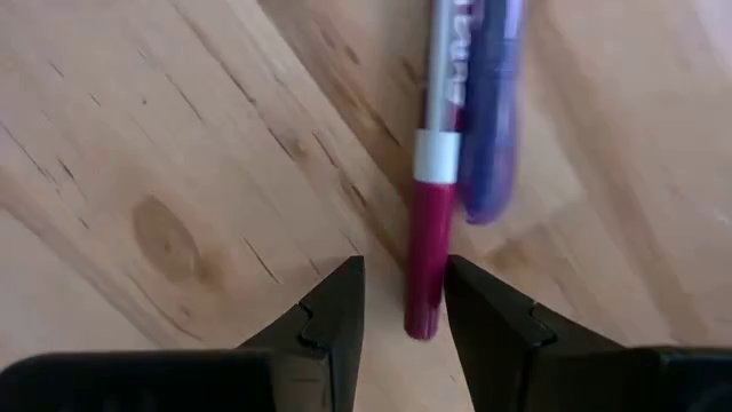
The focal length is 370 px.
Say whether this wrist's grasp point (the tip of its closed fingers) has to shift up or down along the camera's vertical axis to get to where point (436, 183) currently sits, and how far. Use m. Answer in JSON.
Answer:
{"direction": "up", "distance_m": 0.025}

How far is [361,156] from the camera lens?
10.6cm

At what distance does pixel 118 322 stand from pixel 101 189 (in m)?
0.046

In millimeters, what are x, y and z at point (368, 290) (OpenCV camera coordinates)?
(-1, 26, 117)

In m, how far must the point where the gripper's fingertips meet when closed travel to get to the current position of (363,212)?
0.022

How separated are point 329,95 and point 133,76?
0.055 m

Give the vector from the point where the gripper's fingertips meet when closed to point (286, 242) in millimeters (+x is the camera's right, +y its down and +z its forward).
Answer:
(-37, -8, 5)

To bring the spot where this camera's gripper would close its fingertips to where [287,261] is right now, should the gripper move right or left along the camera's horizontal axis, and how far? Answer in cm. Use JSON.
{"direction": "left", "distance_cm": 3.7}

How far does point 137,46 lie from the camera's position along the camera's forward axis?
0.325ft

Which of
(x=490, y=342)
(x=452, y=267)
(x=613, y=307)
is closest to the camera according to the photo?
(x=490, y=342)

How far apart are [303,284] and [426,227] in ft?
0.146

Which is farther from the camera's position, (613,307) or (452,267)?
(613,307)

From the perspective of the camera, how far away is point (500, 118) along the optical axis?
0.305ft

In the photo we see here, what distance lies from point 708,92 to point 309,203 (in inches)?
4.51

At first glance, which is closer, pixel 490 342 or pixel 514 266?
pixel 490 342

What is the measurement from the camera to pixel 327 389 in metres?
0.060

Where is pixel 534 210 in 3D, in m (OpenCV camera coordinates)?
(0.048, 0.001, 0.110)

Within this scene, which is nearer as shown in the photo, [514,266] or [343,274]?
[343,274]

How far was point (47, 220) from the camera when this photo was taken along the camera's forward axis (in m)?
0.113

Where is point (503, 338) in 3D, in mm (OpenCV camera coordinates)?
(24, 24, 67)

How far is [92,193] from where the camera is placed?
0.111 metres

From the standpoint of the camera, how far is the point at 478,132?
93 mm

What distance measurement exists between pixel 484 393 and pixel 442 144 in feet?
0.188

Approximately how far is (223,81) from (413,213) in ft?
0.209

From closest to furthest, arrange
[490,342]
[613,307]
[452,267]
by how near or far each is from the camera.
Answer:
1. [490,342]
2. [452,267]
3. [613,307]

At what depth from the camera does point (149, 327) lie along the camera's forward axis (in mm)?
123

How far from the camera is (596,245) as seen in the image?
0.112 m
